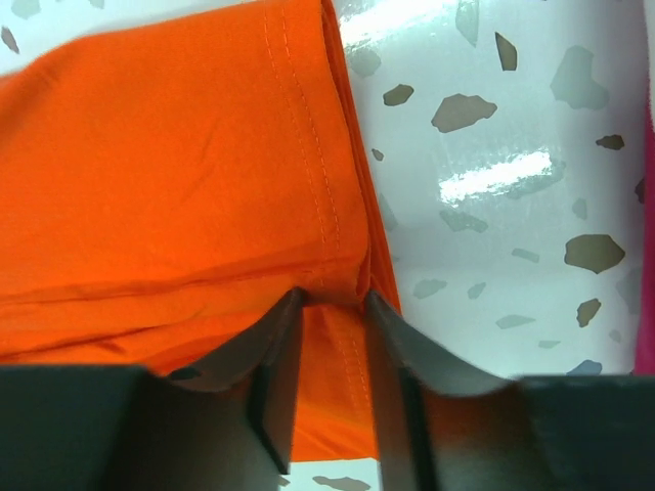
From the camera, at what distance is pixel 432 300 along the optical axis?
168 millimetres

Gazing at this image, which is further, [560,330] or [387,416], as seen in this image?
[560,330]

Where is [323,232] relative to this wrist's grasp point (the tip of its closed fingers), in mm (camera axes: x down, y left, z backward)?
(-25, 3, -3)

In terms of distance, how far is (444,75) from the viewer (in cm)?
13.3

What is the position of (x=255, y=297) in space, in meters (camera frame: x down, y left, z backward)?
(0.019, 0.033, -0.166)

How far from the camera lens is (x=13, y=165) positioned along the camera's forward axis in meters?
0.158

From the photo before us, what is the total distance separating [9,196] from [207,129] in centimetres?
9.3

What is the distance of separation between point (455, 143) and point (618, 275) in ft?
0.268

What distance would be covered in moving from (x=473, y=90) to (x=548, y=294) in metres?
0.085

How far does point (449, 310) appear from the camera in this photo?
168 mm

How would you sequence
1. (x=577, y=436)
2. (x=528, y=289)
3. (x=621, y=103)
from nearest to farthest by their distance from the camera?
1. (x=577, y=436)
2. (x=621, y=103)
3. (x=528, y=289)

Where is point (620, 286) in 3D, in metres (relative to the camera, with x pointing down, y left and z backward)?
(0.014, -0.110, -0.154)

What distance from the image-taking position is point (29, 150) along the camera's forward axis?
0.155 metres

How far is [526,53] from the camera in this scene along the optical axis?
12.7 cm

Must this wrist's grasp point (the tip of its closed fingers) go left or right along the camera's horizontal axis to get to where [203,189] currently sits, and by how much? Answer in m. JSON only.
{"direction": "left", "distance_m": 0.050}

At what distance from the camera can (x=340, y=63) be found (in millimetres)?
134

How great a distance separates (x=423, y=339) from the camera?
0.097 meters

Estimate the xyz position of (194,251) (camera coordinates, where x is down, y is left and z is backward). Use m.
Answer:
(0.000, 0.057, -0.164)

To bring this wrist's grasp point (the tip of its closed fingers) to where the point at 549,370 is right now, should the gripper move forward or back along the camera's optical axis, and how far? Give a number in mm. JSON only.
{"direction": "forward", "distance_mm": 25}

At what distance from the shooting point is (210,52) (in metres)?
0.134

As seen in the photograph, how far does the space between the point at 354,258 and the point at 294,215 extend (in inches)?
1.10

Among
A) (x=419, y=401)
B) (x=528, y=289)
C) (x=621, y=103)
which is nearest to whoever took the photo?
(x=419, y=401)

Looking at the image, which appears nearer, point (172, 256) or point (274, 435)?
point (274, 435)

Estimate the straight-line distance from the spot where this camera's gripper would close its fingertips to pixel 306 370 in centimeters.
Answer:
4.1

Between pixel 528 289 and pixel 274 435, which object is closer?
pixel 274 435

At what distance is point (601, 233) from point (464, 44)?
0.084 m

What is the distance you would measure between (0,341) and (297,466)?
0.162m
